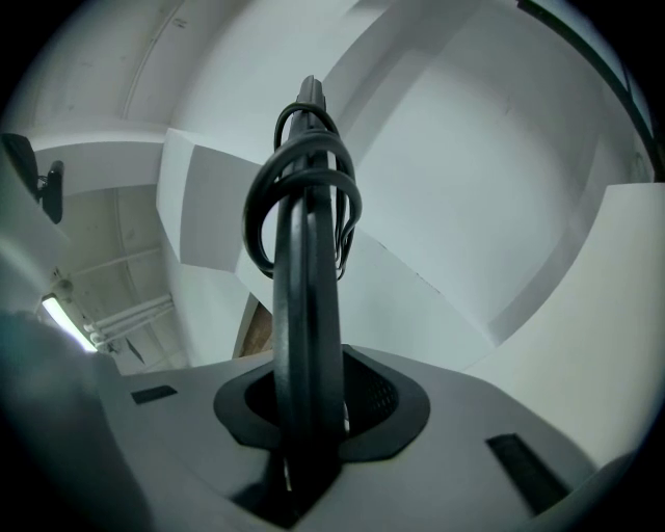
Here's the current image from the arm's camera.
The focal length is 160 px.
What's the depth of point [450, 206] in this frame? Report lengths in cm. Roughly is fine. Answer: The camera sees point [450, 206] at a depth of 37cm.
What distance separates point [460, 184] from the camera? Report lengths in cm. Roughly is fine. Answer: The z-distance from the camera to point [460, 184] is 33cm.
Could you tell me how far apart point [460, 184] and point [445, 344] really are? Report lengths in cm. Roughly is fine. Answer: The segment joining point [460, 184] and point [445, 344] has a length of 42cm.
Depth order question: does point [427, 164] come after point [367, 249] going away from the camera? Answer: yes
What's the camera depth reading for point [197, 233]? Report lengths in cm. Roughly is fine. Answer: The camera sees point [197, 233] at a depth of 41cm.
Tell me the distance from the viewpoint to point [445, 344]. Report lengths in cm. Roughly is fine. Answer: Measured from the camera, point [445, 344] is 29cm away.
